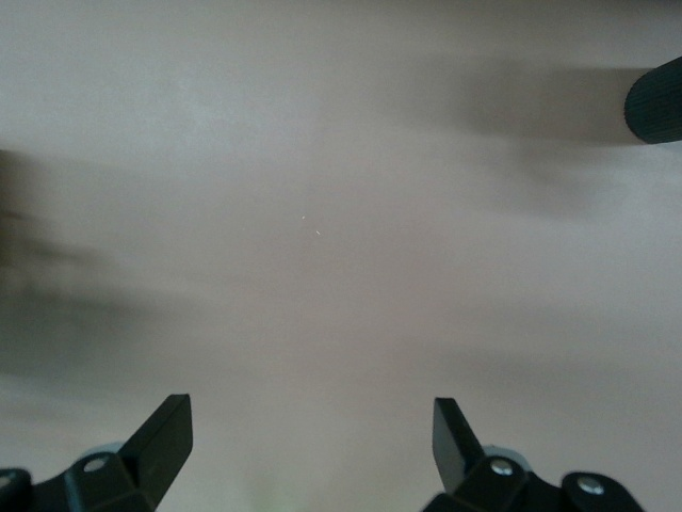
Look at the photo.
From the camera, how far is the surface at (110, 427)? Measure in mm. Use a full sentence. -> Seen from the camera, the surface at (110, 427) lies at a depth of 681 mm.
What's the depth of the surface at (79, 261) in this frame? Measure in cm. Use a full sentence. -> The distance between the lens and the surface at (79, 261) is 63.6 cm.
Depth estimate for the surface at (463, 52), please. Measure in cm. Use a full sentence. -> The surface at (463, 52) has a depth from the camera of 54.5 cm.
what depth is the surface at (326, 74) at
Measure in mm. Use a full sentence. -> Seen from the camera, the surface at (326, 74) lies at a depth of 563 mm.
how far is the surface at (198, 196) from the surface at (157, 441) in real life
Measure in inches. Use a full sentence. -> In the real scene, the surface at (157, 441) and the surface at (198, 196) are separated by 20.8 in, point to point.
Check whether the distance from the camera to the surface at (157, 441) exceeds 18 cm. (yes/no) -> no
